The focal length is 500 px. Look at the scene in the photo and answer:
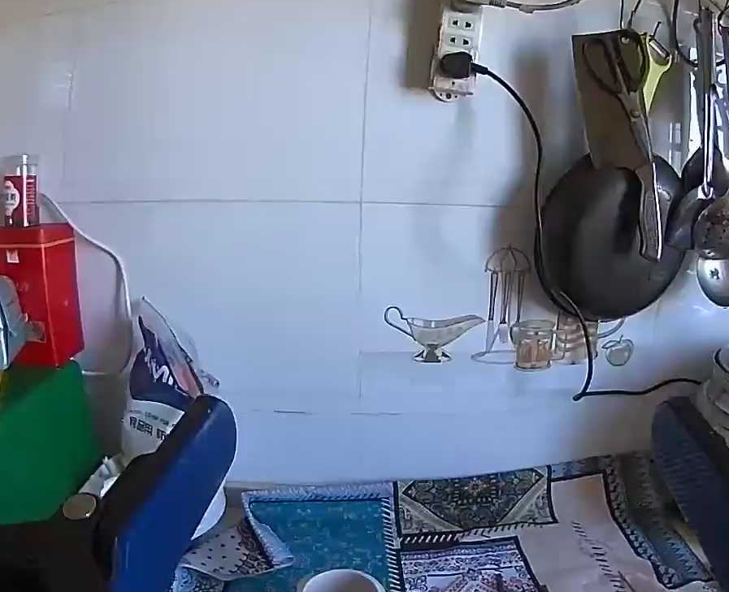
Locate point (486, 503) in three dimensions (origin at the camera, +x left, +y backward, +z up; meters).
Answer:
(-0.177, -0.708, -0.322)

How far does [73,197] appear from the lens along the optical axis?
24.78 inches

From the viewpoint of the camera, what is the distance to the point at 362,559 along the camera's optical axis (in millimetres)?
621

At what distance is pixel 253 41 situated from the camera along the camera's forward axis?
57.9cm

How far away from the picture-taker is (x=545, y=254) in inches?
23.06

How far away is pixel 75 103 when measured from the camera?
598mm

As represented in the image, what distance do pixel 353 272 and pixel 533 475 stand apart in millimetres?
416

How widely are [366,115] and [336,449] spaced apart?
0.465 metres

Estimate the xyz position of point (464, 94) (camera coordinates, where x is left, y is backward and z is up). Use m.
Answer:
(-0.120, -0.578, 0.251)

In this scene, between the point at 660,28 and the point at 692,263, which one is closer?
the point at 660,28

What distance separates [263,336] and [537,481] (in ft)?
1.523

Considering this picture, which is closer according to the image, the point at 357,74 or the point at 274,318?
the point at 357,74

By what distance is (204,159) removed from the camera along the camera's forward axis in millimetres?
617

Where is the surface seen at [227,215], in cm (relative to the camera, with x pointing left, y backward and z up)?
(18.1, -63.4, 10.2)

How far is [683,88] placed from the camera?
1.875 feet

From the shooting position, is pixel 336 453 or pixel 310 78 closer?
pixel 310 78

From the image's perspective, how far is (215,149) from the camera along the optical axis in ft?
2.013

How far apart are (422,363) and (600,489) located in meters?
0.364

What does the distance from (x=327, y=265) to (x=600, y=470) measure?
532 millimetres

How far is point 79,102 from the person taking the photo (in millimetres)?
598

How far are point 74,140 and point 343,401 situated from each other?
1.771ft
